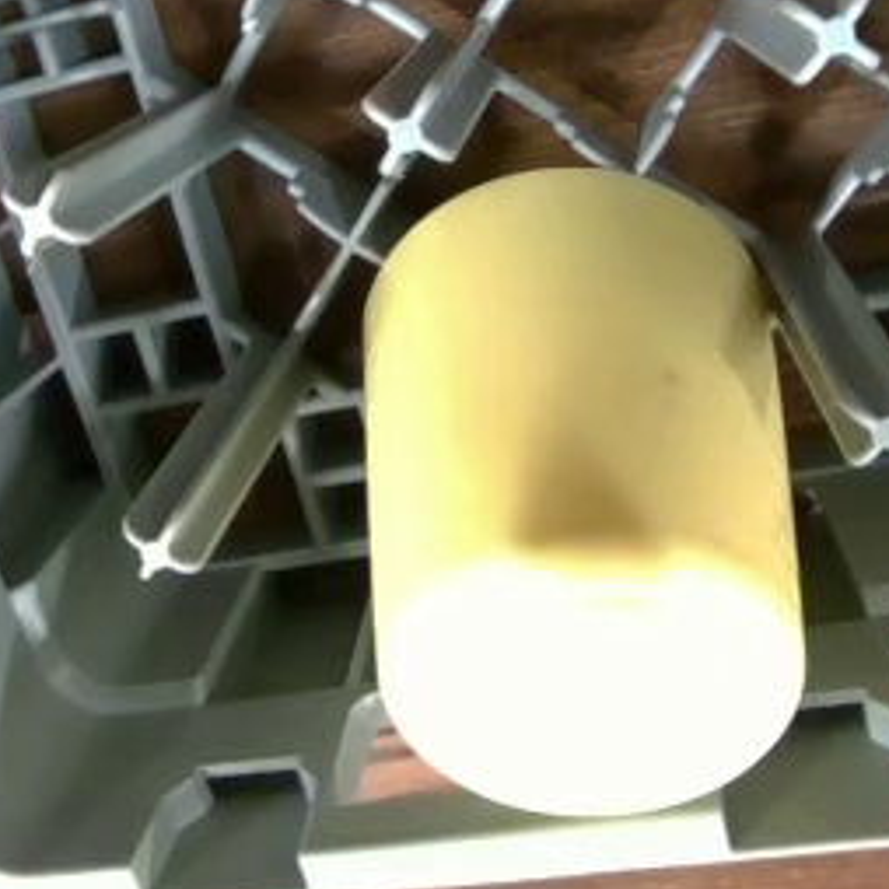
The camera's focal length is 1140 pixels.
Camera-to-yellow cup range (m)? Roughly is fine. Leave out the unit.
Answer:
0.14
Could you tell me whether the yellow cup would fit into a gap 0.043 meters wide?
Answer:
No.
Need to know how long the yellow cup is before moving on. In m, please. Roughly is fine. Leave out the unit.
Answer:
0.09
